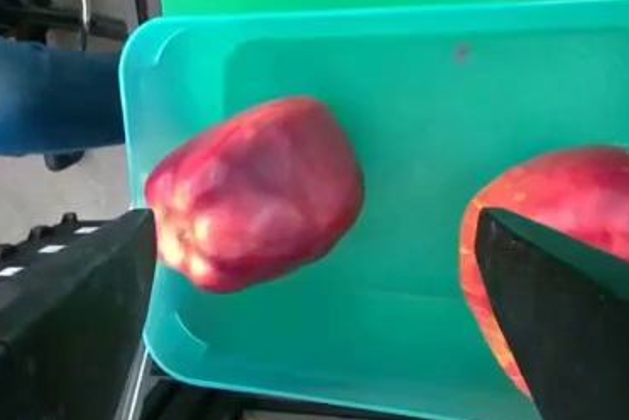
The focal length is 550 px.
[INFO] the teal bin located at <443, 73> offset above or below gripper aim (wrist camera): Up 4 millimeters.
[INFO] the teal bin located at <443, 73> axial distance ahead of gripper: 110 millimeters.
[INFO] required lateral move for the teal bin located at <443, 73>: Right.
